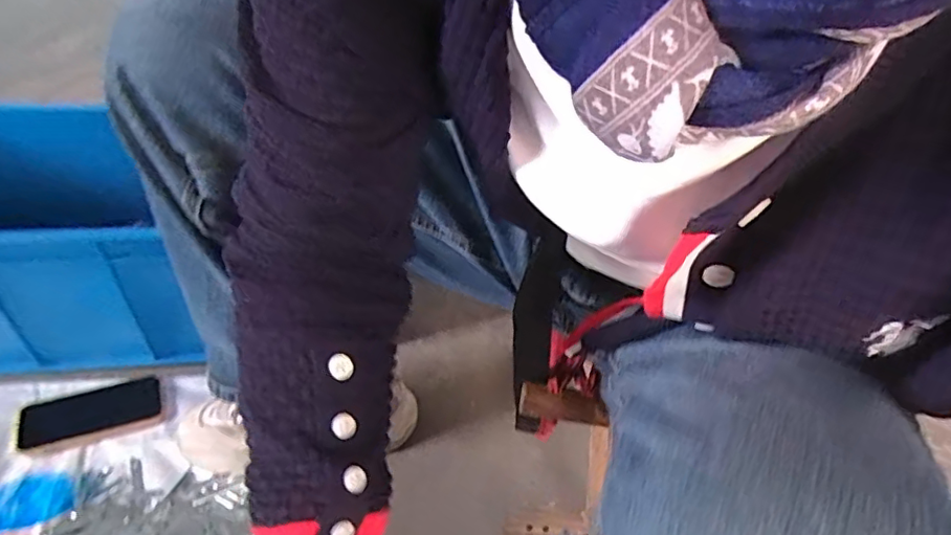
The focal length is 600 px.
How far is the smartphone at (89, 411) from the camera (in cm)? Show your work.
Edge pixels: (15, 434), (164, 397)
Real size parallel to the image plane ~ 17.7 cm
Size in the image = sqrt((164 - 15)**2 + (434 - 397)**2) = 154 px
Distance = focal length * real size / size in the image = 600 * 17.7 / 154 = 69.0 cm
